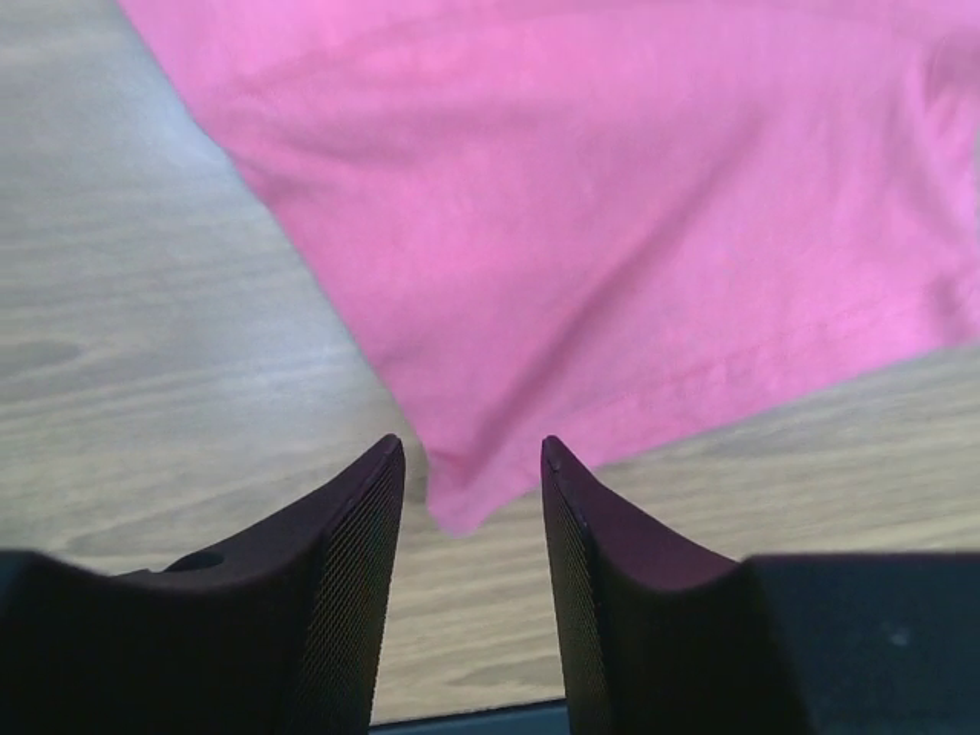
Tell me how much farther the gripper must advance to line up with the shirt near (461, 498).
roughly 2.4 cm
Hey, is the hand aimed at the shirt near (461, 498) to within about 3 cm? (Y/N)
N
